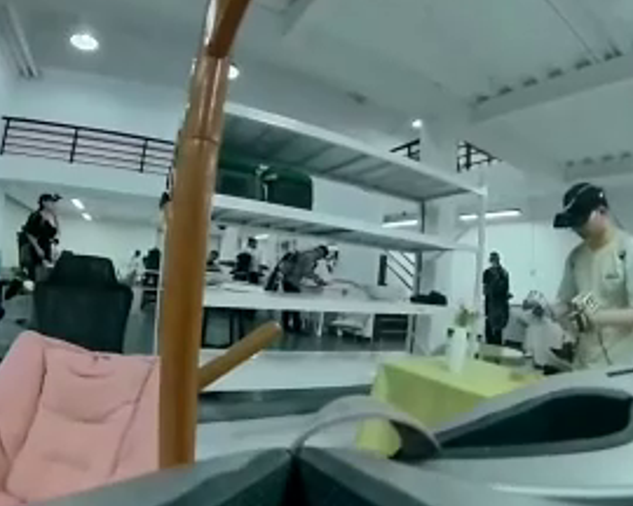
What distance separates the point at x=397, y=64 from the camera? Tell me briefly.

Close to 260 centimetres.

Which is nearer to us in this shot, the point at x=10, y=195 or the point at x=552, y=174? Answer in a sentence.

That would be the point at x=552, y=174.

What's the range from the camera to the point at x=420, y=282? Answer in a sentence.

The camera is 279 centimetres from the point at x=420, y=282.

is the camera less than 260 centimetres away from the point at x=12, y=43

no

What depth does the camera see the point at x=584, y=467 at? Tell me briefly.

Maybe 7 centimetres.

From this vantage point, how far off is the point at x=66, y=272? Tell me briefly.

Estimated at 152 centimetres.

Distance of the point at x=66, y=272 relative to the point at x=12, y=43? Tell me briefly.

Approximately 585 centimetres.

